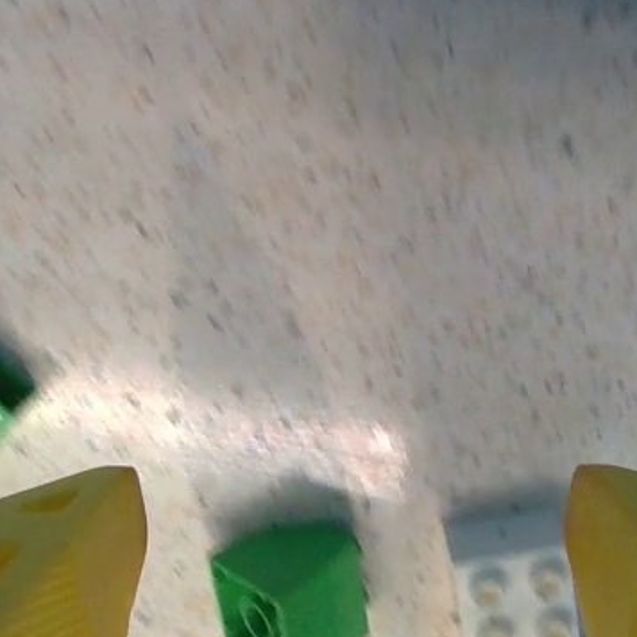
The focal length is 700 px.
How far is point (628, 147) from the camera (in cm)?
18.1
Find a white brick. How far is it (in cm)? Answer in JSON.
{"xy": [521, 607], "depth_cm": 18.7}
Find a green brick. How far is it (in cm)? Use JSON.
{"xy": [292, 594], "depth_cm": 17.4}
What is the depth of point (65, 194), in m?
0.18
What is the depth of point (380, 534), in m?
0.20
